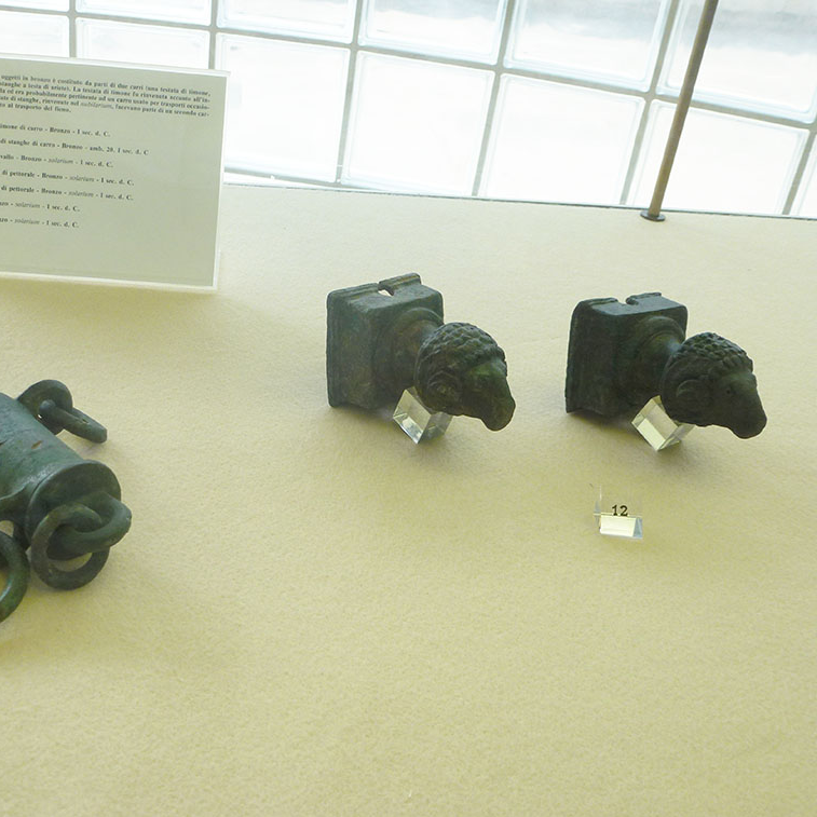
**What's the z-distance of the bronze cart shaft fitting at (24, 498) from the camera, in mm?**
923 millimetres.

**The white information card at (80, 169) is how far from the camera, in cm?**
125 centimetres.

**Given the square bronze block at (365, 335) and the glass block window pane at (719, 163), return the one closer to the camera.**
The square bronze block.

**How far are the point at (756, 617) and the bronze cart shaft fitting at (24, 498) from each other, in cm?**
44 centimetres.

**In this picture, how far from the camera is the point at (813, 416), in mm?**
1173 millimetres.

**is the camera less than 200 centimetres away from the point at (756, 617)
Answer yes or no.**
Yes.

